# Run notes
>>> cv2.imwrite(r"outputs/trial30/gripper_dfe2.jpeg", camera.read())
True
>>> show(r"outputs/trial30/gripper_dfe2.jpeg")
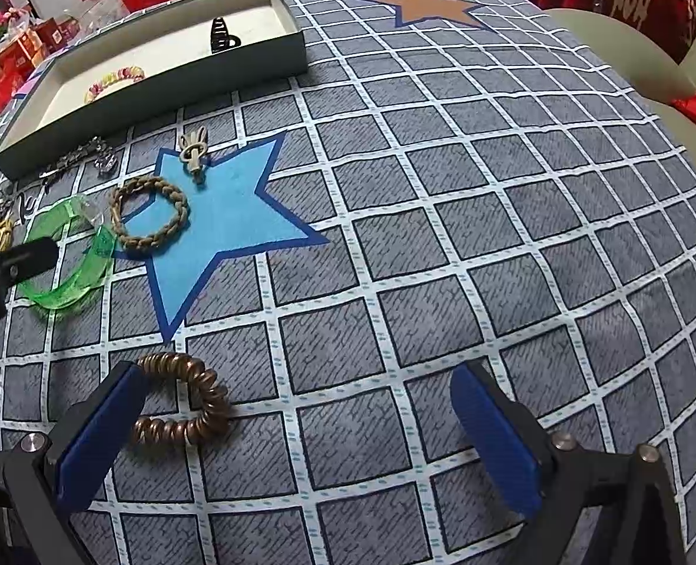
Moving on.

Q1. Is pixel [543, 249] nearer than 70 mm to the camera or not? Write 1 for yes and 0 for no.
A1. 0

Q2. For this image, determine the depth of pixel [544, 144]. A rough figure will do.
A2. That's 196 mm.

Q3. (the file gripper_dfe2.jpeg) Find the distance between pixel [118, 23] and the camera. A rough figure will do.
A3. About 377 mm.

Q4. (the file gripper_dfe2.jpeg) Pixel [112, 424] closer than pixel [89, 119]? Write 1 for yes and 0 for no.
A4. 1

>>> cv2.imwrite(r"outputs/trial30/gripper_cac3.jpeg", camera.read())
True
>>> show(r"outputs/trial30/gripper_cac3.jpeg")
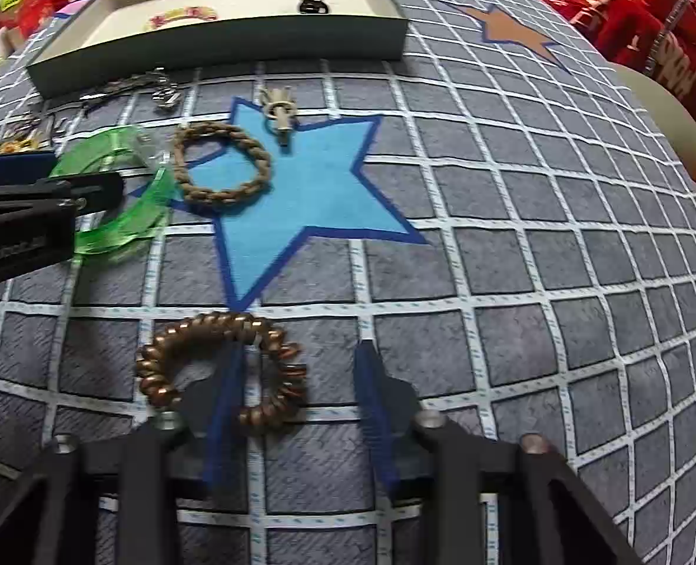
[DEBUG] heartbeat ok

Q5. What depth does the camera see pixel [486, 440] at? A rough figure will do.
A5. Pixel [486, 440] sits about 81 mm away.

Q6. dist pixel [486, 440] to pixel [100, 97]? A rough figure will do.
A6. Roughly 278 mm.

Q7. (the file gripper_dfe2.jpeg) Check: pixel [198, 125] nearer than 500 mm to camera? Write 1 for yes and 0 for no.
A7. 1

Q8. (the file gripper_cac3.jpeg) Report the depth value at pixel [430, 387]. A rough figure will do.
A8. Close to 130 mm.

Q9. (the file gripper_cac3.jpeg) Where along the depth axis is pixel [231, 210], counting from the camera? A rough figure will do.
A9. 154 mm from the camera.

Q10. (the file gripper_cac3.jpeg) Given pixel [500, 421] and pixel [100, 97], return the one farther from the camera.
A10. Pixel [100, 97] is farther.

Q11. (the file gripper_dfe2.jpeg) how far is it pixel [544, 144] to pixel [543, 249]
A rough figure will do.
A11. My estimate is 85 mm.

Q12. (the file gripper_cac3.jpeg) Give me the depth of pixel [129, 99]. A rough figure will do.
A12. 184 mm from the camera.

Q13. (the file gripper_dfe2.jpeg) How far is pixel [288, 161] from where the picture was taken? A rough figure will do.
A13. 194 mm or so.

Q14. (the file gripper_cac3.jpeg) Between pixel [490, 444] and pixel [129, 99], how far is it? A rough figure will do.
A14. About 262 mm, straight-line.

